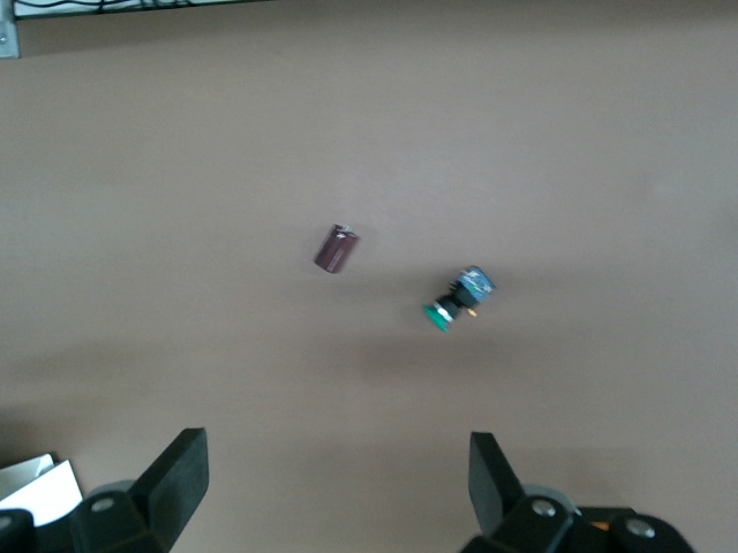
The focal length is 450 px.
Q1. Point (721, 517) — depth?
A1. roughly 52.3 cm

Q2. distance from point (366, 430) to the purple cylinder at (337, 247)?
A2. roughly 23.1 cm

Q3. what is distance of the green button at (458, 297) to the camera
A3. roughly 49.8 cm

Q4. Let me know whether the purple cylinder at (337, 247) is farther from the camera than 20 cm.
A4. yes

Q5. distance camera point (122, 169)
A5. roughly 54.4 cm

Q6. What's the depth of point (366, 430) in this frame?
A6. roughly 55.2 cm

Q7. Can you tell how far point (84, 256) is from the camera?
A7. roughly 56.1 cm

